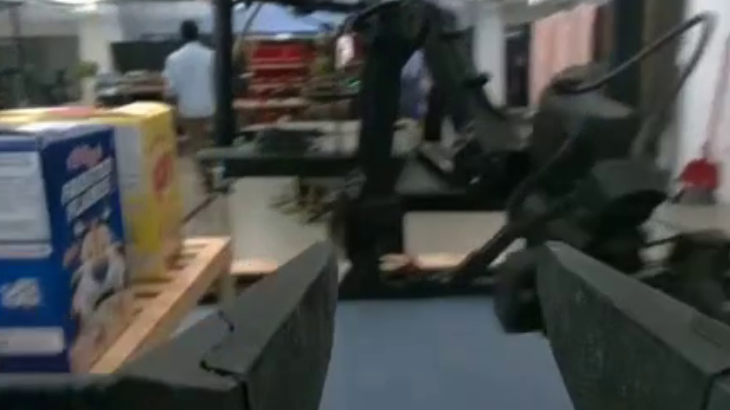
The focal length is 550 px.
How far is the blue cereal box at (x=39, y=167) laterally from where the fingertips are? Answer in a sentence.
The left-right offset of the blue cereal box at (x=39, y=167) with respect to the end effector is 17.1 cm to the left.
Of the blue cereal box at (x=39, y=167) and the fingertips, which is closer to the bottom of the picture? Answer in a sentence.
The fingertips are nearer the bottom of the picture than the blue cereal box at (x=39, y=167).
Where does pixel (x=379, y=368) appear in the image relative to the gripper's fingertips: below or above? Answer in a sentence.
Pixel (x=379, y=368) appears below the gripper's fingertips in the image.
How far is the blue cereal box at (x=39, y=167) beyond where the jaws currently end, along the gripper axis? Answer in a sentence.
Looking down the gripper's axis, the fingertips are behind the blue cereal box at (x=39, y=167) by 13.6 cm.
